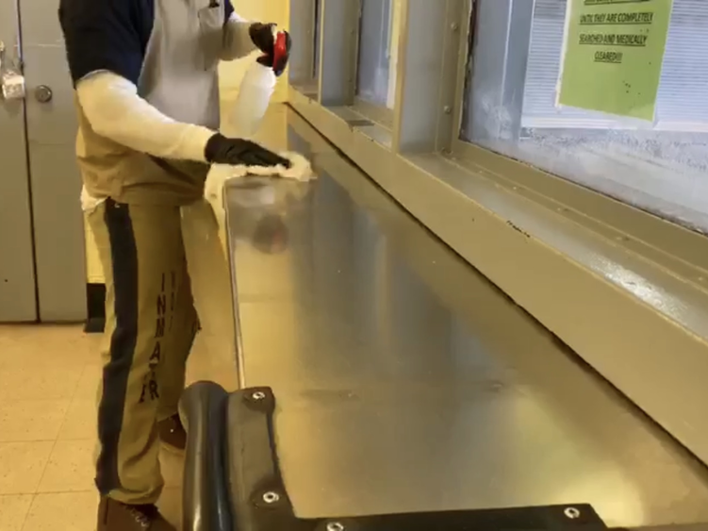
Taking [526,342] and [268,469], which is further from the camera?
[526,342]

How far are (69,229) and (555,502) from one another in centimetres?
296

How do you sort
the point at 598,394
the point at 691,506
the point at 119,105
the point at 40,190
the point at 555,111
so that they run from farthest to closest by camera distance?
the point at 40,190, the point at 119,105, the point at 555,111, the point at 598,394, the point at 691,506

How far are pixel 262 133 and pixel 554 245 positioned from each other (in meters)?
1.66

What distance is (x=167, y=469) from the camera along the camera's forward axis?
2250mm

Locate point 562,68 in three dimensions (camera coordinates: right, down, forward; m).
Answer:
(0.26, -0.24, 1.05)

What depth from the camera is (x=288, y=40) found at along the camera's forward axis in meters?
1.94

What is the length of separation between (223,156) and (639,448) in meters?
0.99

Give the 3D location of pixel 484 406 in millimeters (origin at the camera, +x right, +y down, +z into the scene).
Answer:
(102, 110, 667)

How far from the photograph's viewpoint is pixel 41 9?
296cm

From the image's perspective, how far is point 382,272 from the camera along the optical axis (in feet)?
3.44

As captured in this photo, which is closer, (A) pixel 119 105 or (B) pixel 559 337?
(B) pixel 559 337

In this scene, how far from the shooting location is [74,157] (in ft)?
10.2

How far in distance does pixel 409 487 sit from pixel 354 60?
2.08 metres

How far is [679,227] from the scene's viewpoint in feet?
2.53

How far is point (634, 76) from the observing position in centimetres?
86

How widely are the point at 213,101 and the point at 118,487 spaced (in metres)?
0.90

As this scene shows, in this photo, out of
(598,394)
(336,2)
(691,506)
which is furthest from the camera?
(336,2)

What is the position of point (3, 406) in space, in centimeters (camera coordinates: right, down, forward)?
(-108, 44, 261)

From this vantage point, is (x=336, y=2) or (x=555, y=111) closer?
(x=555, y=111)

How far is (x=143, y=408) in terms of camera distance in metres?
1.90

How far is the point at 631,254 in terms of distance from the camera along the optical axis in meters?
0.81

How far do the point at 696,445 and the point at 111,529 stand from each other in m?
1.61
